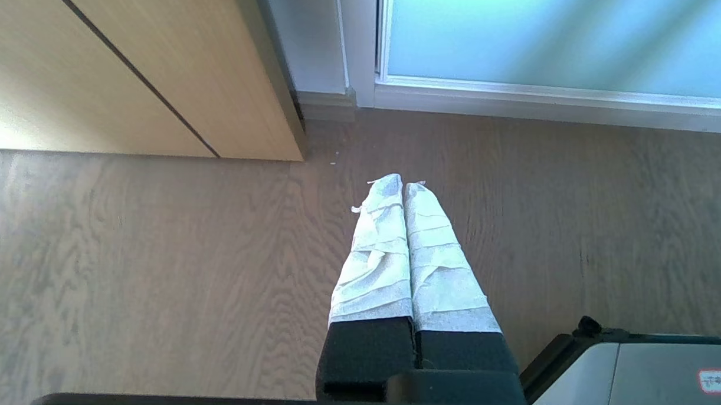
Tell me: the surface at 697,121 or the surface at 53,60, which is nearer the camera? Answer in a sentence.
Checking the surface at 697,121 against the surface at 53,60, the one with less depth is the surface at 53,60.
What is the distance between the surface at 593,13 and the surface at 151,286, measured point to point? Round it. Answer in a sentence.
The distance separating the surface at 593,13 and the surface at 151,286 is roughly 80 centimeters.
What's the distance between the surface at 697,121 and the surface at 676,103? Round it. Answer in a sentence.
In the real scene, the surface at 697,121 and the surface at 676,103 are separated by 8 centimeters, point to point.
